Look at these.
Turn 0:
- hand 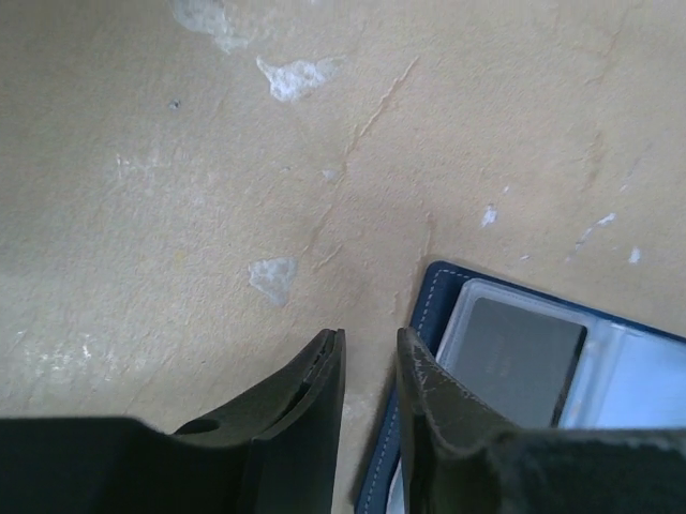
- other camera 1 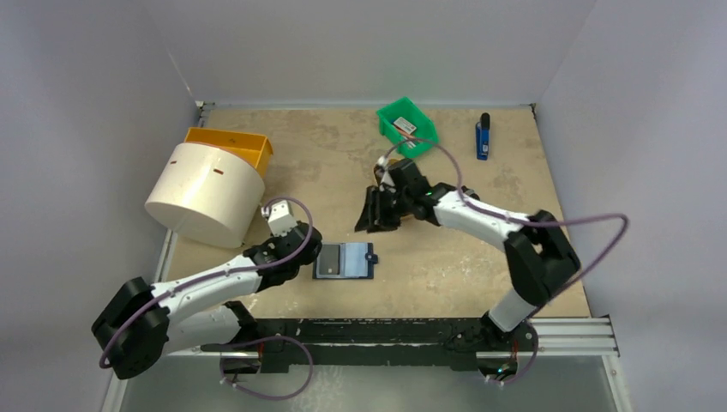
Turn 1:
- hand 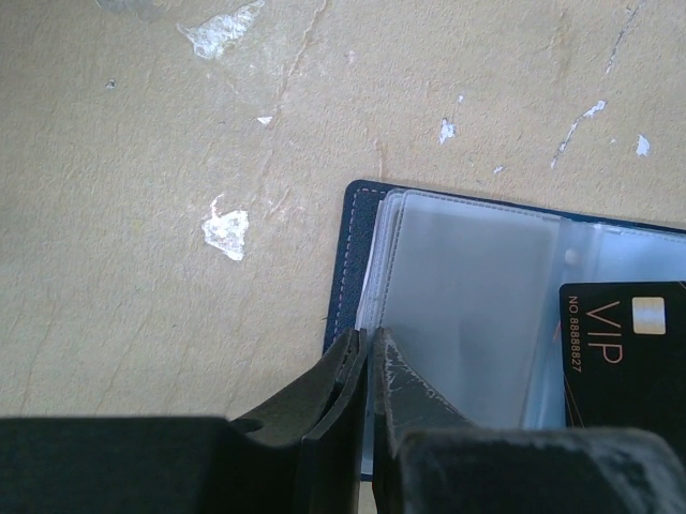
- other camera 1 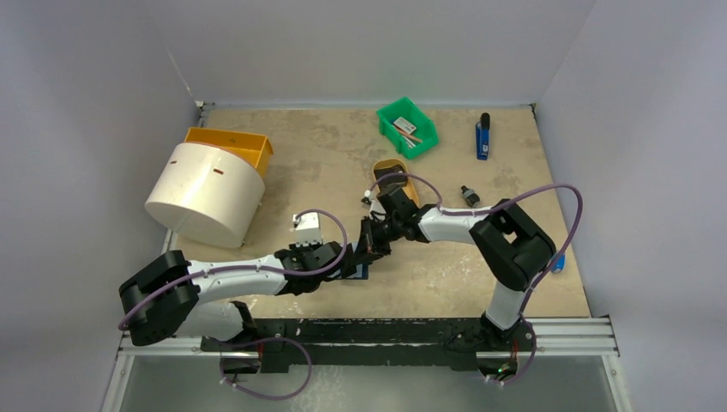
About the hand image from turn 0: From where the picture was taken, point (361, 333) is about 0.17 m away.
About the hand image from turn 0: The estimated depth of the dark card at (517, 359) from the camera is 0.17 m.
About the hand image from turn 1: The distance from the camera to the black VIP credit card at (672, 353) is 0.12 m.
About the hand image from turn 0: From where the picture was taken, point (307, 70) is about 0.16 m away.
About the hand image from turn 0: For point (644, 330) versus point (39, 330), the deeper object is point (644, 330).
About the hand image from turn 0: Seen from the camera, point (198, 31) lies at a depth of 0.16 m.
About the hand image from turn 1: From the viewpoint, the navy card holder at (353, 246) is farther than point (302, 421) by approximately 0.09 m.
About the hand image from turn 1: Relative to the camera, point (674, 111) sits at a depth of 0.15 m.
